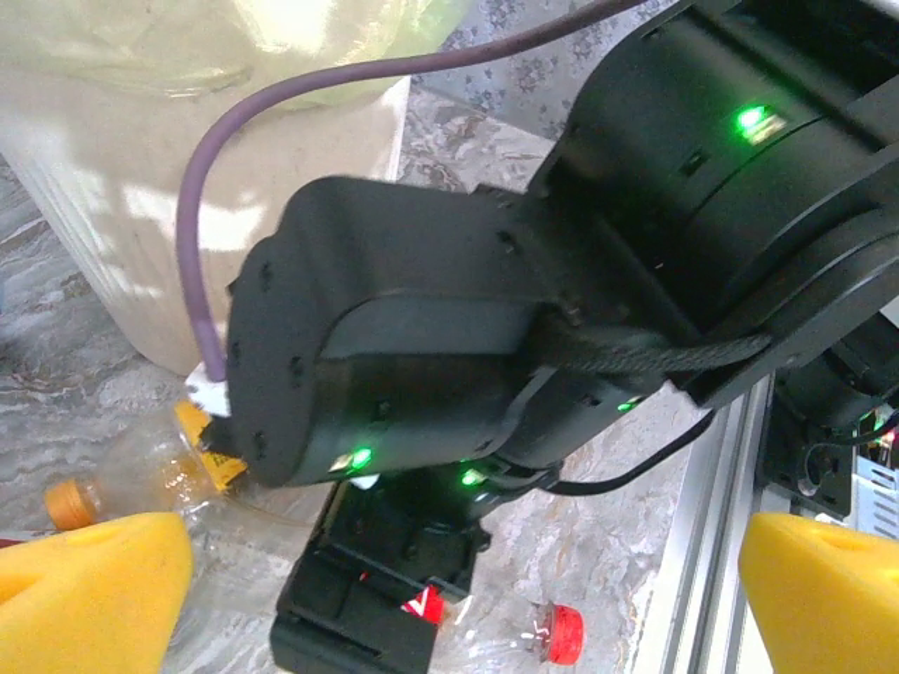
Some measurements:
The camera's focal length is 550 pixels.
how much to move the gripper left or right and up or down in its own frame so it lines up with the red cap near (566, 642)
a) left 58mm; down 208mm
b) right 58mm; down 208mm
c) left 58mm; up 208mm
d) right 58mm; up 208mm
b
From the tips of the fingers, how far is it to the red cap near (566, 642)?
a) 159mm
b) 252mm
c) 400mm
b
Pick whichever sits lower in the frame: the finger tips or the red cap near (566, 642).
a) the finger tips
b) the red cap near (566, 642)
b
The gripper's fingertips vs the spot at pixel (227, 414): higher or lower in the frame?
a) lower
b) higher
a
